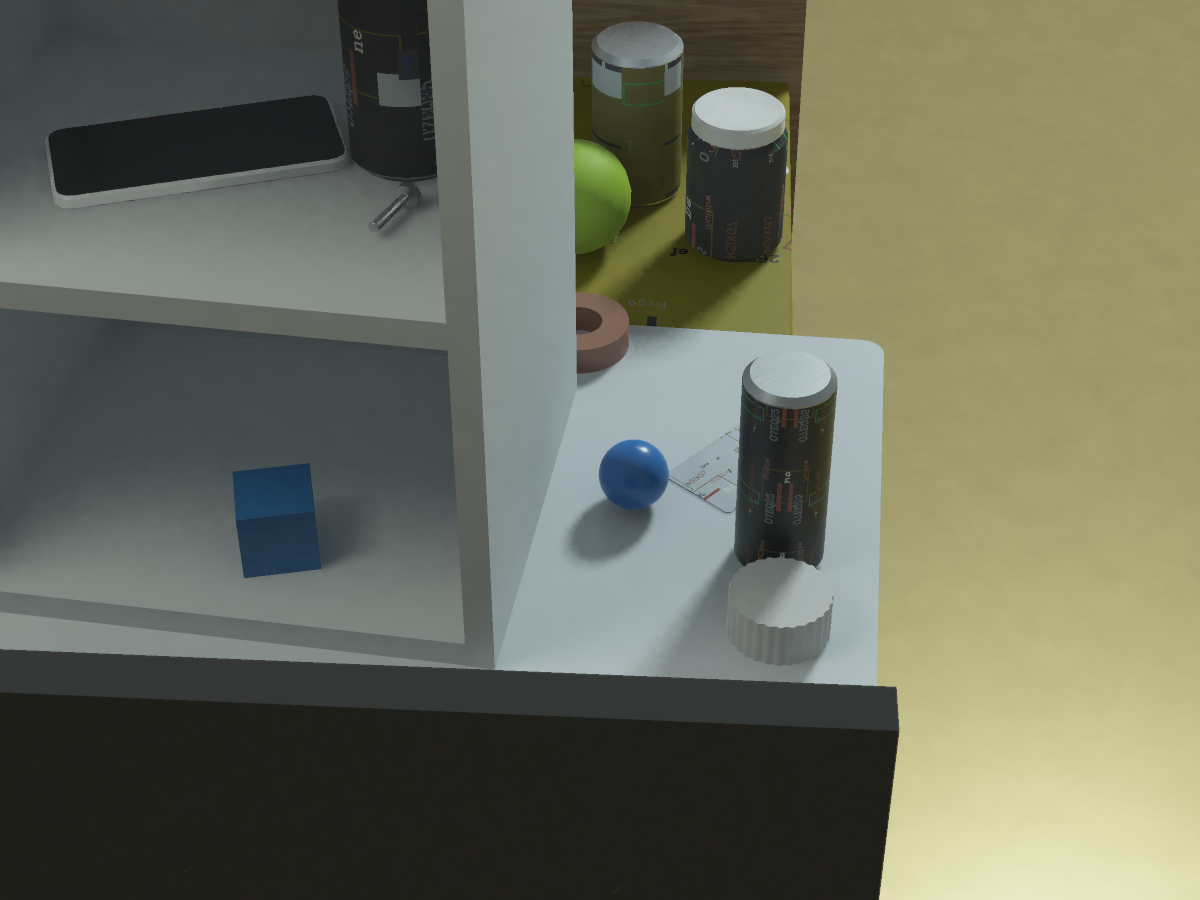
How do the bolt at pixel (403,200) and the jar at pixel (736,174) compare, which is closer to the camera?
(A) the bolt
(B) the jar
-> A
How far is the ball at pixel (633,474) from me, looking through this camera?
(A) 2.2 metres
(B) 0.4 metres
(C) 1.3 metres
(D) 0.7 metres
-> C
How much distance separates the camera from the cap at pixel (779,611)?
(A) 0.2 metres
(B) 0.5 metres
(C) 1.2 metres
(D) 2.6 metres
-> C
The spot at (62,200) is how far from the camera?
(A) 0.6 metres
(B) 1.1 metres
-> B
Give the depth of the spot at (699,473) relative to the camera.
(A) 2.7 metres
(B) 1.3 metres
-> B
